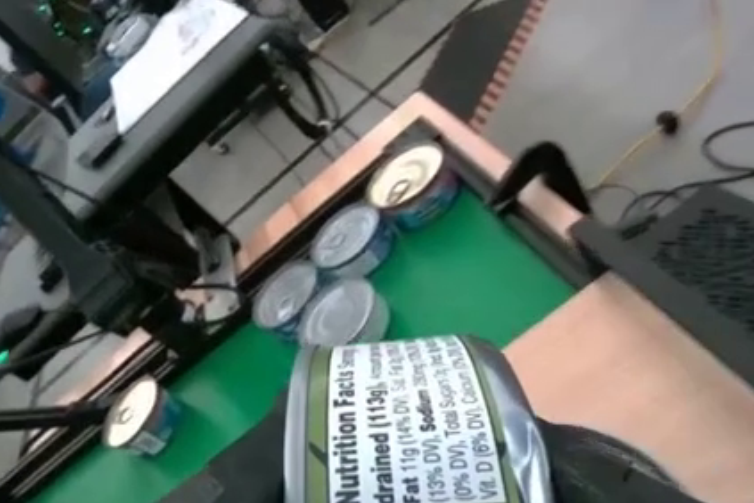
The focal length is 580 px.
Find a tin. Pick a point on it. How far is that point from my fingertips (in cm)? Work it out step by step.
Where the fingertips would meet: pixel (402, 418), depth ≈ 10.9 cm
Tin: pixel (417, 478), depth ≈ 7.9 cm
Forward = object depth - fingertip depth = 7.9 - 10.9 = -3.0 cm
Right of the fingertips ≈ -0.1 cm
Down from the fingertips ≈ 0.3 cm
Total distance = √(forward² + right² + down²) = √((-3.0)² + (-0.1)² + 0.3²) = 3.0 cm
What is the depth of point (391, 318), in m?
0.530
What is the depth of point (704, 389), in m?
0.188
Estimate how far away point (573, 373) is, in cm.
22.2
